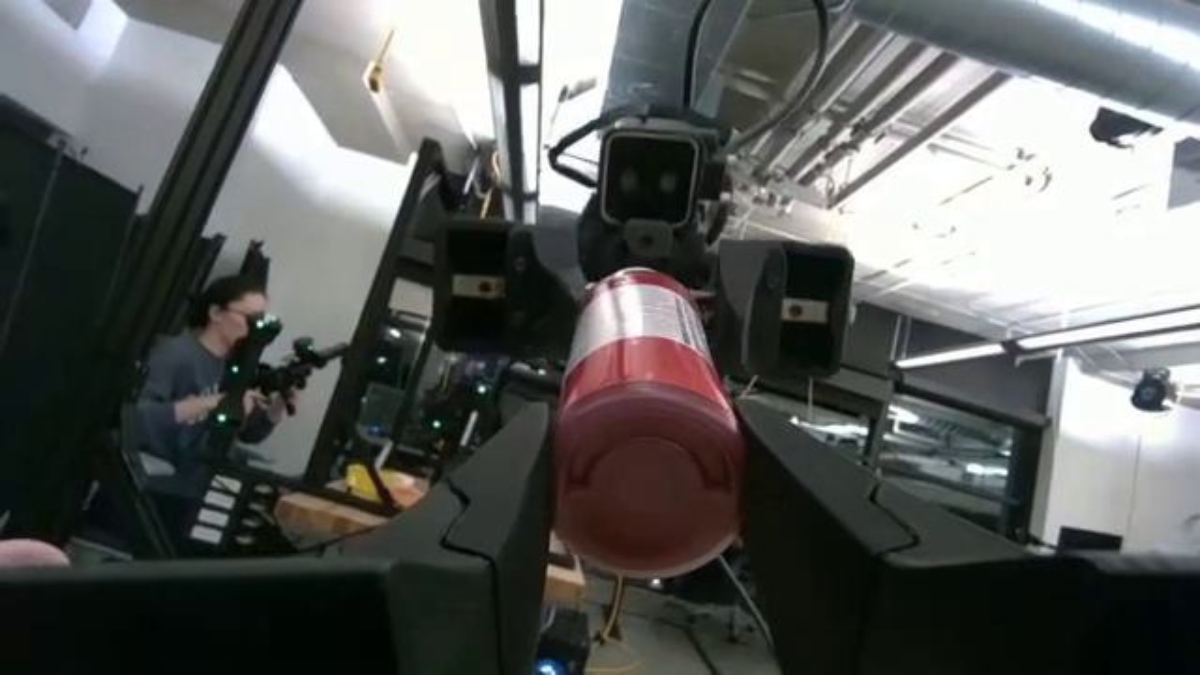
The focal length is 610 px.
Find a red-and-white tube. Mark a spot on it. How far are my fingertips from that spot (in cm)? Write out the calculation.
Where the fingertips would meet: at (655, 436), depth ≈ 10.9 cm
Red-and-white tube: at (647, 439), depth ≈ 9.2 cm
Ahead = object depth - fingertip depth = 9.2 - 10.9 = -1.7 cm
Right of the fingertips ≈ -0.3 cm
Down from the fingertips ≈ -0.2 cm
Straight-line distance = sqrt(ahead^2 + right^2 + down^2) = sqrt((-1.7)^2 + (-0.3)^2 + (-0.2)^2) = 1.7 cm
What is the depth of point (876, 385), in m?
4.781
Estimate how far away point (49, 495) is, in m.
0.488
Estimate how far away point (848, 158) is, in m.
3.419
